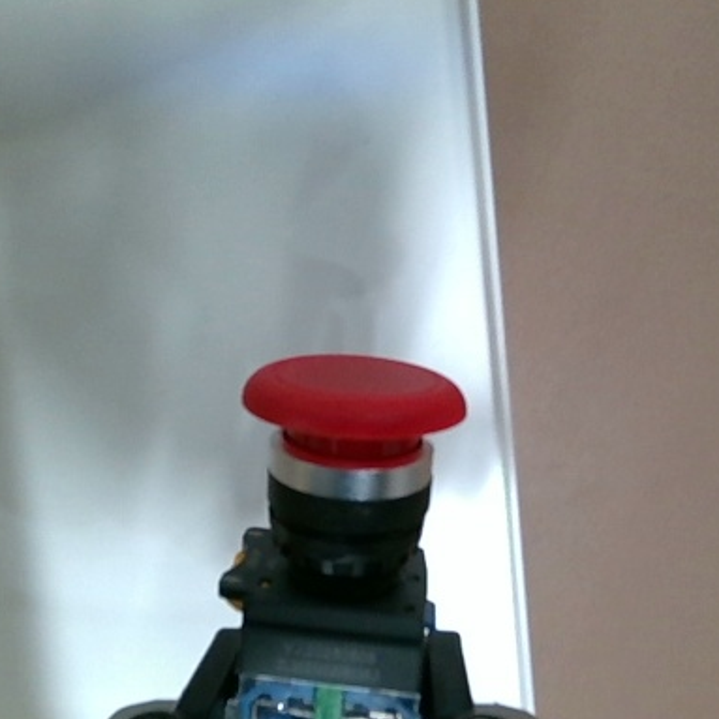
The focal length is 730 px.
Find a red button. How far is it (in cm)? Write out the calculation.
Location: (344, 408)
Endpoints: (246, 406), (463, 414)
Apparent size = √((463 − 246)² + (414 − 406)²) = 217 px
Real size ≈ 3.8 cm
Distance from the camera = focal length × real size ÷ apparent size = 730 × 3.8 ÷ 217 = 12.8 cm
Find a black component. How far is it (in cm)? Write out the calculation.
Location: (350, 549)
Endpoints: (273, 536), (415, 544)
Apparent size = √((415 − 273)² + (544 − 536)²) = 142 px
Real size ≈ 2.5 cm
Distance from the camera = focal length × real size ÷ apparent size = 730 × 2.5 ÷ 142 = 12.9 cm
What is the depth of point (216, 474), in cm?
20.4
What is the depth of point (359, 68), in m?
0.184
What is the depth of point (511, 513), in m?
0.208
